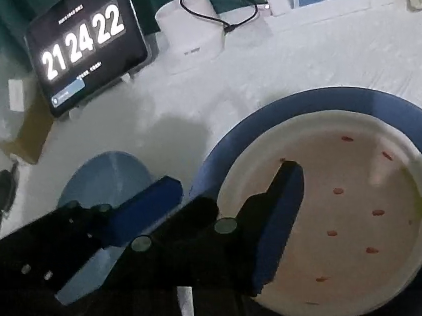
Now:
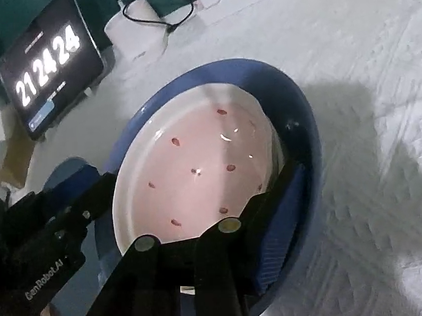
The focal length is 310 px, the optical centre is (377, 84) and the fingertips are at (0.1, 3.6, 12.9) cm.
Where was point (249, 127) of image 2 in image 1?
[381, 158]
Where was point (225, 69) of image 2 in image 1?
[345, 96]
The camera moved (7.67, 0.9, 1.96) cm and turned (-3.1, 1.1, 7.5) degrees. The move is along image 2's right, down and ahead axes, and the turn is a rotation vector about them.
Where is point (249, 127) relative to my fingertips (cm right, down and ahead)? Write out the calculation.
In image 1: (381, 158)
Lens distortion: too large to triangulate
Depth by eye ≈ 16.7 cm
Right of the camera ≈ -7.4 cm
Down from the camera ≈ 2.5 cm
From the fingertips = (right, down, depth) − fingertips = (-7.4, 2.5, 16.7) − (0.1, 3.6, 12.9) = (-7.5, -1.1, 3.8) cm
Would closing now pinch that exact spot? no
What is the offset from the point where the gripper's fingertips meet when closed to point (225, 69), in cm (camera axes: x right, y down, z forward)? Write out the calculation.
In image 1: (345, 96)
Lens distortion: too large to triangulate
Depth by eye ≈ 17.7 cm
Right of the camera ≈ -9.5 cm
Down from the camera ≈ -1.0 cm
From the fingertips = (right, down, depth) − fingertips = (-9.5, -1.0, 17.7) − (0.1, 3.6, 12.9) = (-9.6, -4.6, 4.8) cm
Would closing now pinch that exact spot? no
